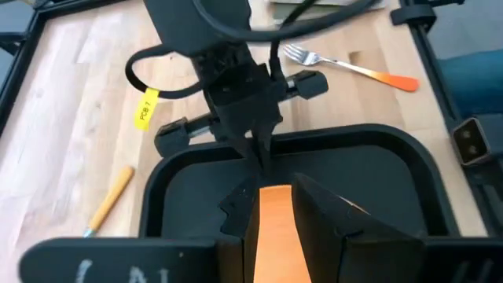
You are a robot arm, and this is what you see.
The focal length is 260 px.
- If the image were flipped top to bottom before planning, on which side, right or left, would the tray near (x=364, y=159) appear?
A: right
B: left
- A
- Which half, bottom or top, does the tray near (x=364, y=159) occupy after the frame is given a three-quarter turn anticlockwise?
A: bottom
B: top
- A
